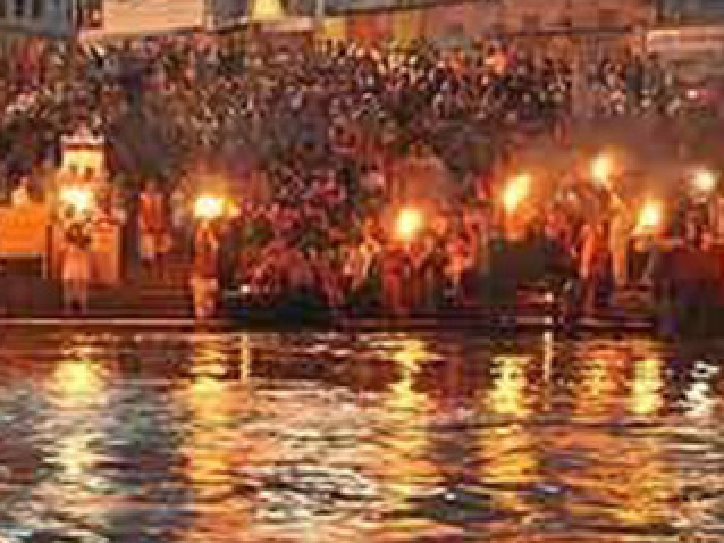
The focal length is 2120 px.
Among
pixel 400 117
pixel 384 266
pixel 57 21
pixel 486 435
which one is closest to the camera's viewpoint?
pixel 486 435

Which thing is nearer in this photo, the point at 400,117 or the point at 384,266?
the point at 384,266

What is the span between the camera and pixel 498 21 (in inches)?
2295

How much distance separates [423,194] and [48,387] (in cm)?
1544

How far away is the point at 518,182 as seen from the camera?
36504mm

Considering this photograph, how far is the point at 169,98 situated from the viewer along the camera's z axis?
3895 centimetres

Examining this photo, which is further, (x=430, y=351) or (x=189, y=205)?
(x=189, y=205)

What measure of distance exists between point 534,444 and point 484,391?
4.39 m

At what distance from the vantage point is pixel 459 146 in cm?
3704

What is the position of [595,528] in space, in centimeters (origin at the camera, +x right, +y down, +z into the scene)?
(137, 151, 1264)

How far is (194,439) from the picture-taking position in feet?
55.4

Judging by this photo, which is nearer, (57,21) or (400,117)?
(400,117)

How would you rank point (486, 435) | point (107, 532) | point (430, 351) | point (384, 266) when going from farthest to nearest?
point (384, 266) > point (430, 351) > point (486, 435) > point (107, 532)

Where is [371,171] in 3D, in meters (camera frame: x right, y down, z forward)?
(0.15, -1.68, 35.72)

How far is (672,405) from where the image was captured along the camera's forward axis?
19.9 metres

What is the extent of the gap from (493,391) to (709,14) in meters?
36.5

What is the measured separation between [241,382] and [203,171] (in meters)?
15.4

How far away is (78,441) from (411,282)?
50.7 ft

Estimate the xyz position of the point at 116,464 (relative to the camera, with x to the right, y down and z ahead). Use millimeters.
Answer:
(-1777, 1401, 15314)

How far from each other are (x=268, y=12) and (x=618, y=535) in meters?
49.5

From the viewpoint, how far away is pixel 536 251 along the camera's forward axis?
3316 centimetres

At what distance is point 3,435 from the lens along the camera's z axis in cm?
1704

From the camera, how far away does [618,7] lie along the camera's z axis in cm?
5707
